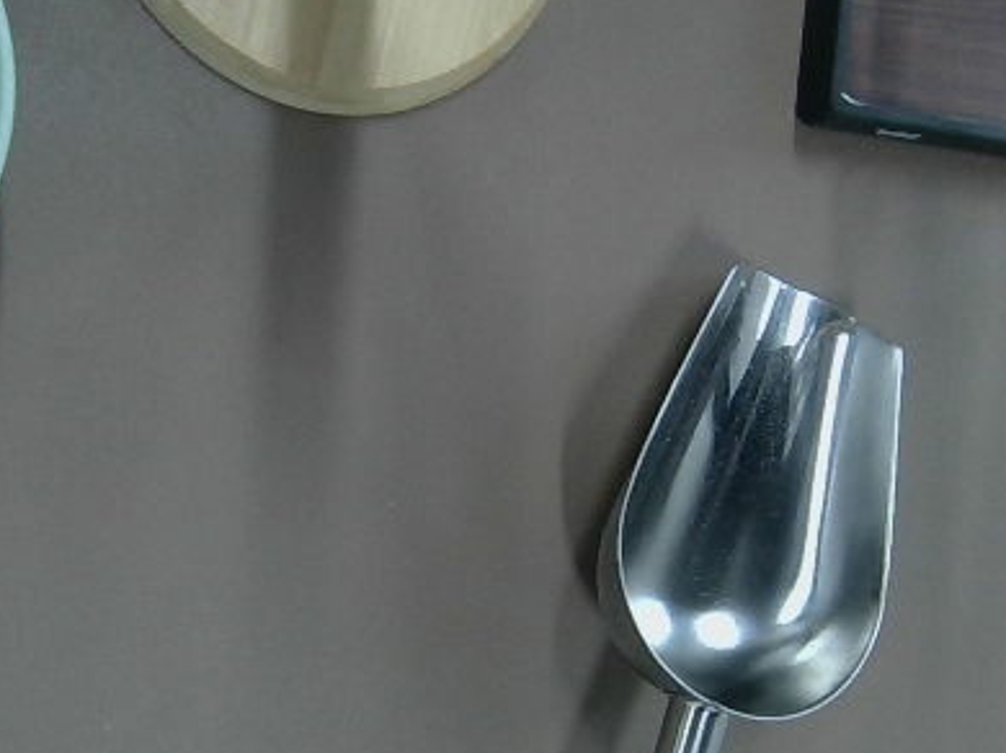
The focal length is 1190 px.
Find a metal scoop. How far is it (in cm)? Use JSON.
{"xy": [741, 581], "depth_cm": 38.2}
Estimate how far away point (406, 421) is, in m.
0.374
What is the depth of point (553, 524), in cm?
39.0
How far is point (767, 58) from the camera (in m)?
0.395
